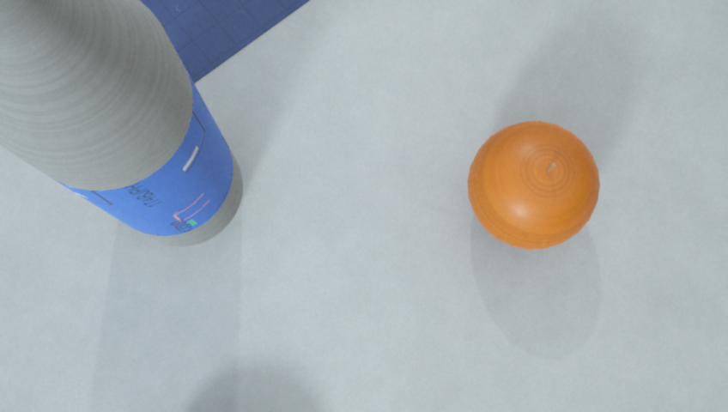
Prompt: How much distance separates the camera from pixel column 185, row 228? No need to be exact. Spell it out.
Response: Forty centimetres

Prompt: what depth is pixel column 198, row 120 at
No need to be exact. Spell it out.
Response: Thirty-two centimetres

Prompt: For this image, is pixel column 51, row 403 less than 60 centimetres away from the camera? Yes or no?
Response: Yes

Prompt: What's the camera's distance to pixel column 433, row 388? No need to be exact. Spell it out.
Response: Forty-three centimetres

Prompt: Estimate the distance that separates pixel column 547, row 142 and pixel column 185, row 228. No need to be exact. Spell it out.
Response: Twenty-one centimetres

